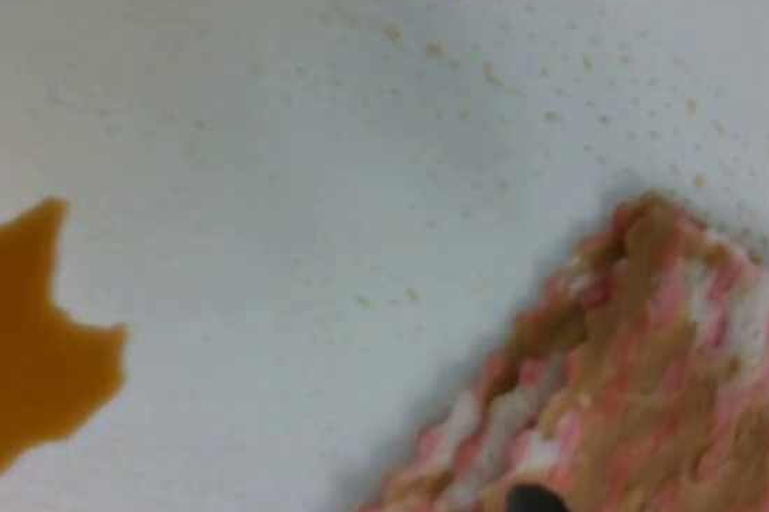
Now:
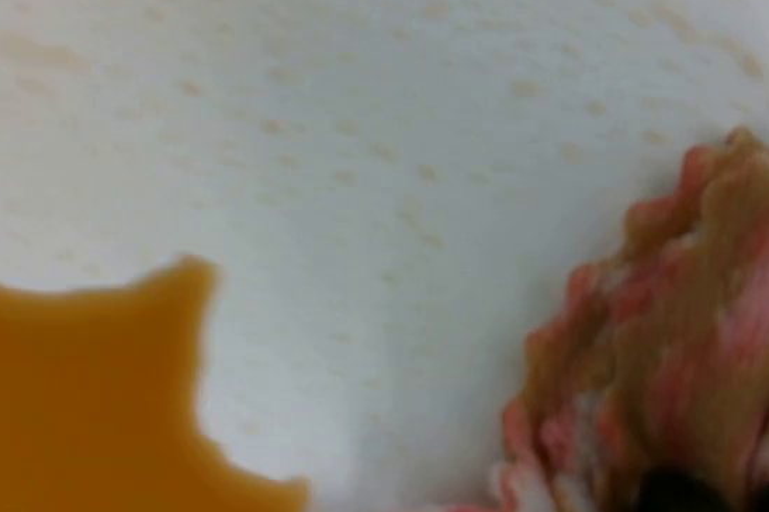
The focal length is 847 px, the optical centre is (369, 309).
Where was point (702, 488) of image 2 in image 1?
on the gripper
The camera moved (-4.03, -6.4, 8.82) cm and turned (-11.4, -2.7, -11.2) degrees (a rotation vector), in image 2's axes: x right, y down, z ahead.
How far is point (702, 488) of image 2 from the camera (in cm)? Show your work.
Match in image 1: it moves with the camera, so can't triangulate
Depth ≈ 11.0 cm
